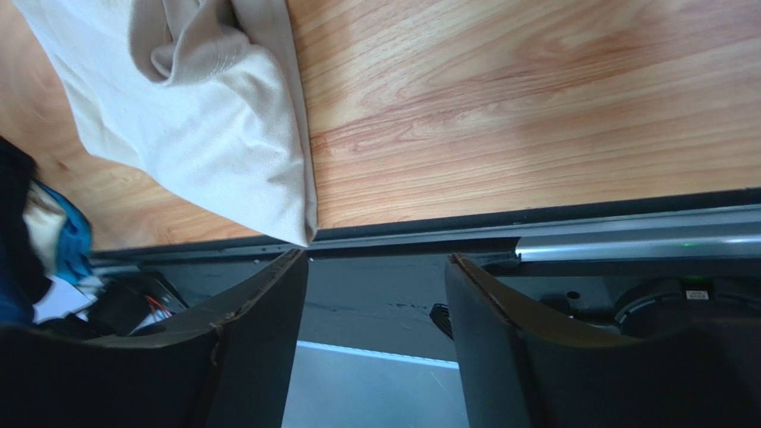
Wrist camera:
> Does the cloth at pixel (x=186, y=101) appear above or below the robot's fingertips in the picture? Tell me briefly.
In the picture, the cloth at pixel (x=186, y=101) is above the robot's fingertips.
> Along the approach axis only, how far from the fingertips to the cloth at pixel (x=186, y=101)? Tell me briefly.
0.095 metres or so.
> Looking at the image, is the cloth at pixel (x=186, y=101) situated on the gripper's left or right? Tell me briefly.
Hmm, left.
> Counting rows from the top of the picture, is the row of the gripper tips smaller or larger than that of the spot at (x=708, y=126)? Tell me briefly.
The row number is larger for the gripper tips.
